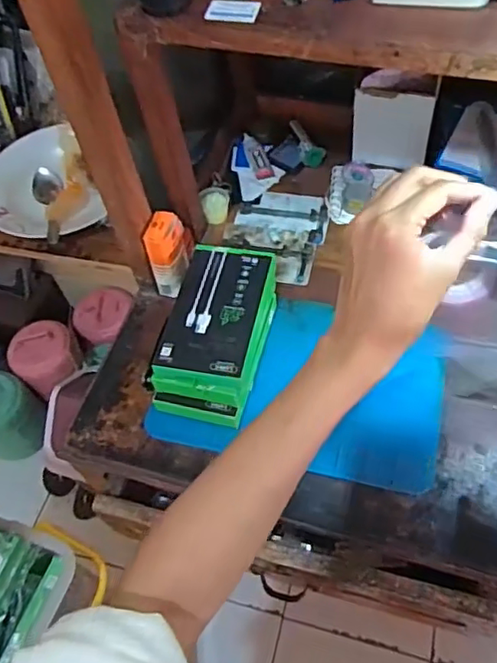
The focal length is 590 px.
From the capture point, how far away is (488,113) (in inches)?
27.19

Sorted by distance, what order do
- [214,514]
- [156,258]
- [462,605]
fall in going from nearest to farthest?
[214,514] → [462,605] → [156,258]

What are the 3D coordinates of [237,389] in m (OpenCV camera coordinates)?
(-0.009, 0.055, 0.572)

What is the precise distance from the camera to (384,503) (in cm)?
55.3

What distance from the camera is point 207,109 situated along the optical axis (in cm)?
80.2

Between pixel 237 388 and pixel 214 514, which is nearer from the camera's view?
pixel 214 514

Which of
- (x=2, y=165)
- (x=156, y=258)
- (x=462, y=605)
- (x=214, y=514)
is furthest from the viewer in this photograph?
(x=2, y=165)

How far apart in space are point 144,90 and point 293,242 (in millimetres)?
258

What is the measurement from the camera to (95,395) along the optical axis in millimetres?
646

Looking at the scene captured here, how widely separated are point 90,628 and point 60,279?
1281 mm

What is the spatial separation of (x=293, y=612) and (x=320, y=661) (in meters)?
0.098

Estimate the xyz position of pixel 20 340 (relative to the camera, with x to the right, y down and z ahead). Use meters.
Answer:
(-0.507, 0.017, 1.342)

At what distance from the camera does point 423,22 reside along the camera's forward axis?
46.2cm

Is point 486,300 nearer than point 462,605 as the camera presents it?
No

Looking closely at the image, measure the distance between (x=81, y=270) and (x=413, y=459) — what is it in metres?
1.164

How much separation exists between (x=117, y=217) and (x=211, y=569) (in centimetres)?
37.4

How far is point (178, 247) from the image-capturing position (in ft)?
2.143

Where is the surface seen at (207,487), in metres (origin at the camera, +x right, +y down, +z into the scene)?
(-0.024, 0.094, 0.364)

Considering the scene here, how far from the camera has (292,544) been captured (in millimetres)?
568

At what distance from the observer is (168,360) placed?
57.1 centimetres

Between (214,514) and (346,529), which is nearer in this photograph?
(214,514)

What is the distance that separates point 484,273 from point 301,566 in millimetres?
376

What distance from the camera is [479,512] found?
54.3 cm
